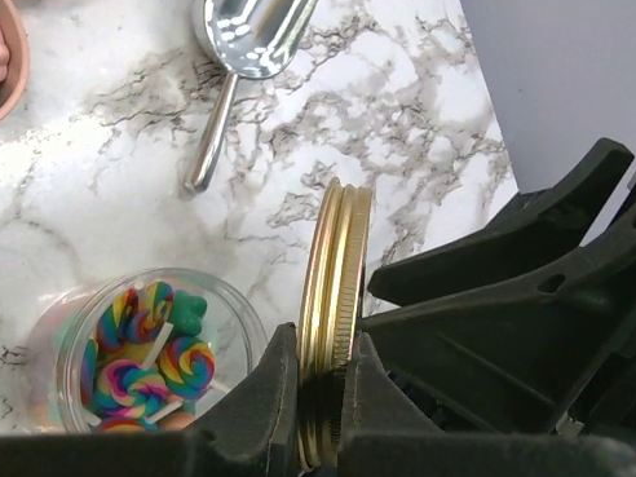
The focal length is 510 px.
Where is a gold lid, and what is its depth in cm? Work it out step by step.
Location: (330, 310)
Endpoints: (300, 321), (354, 329)
Apparent size = sqrt((354 - 300)^2 + (329 - 321)^2) = 55 px
Real size: about 1.3 cm
Distance = focal length * real size / apparent size = 510 * 1.3 / 55 = 12.1 cm
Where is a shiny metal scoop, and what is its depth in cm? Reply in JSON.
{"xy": [252, 13], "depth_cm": 28.0}
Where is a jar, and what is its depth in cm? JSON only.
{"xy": [62, 334], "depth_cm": 18.4}
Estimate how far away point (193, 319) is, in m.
0.217
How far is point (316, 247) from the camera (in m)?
0.123
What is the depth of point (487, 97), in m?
0.523
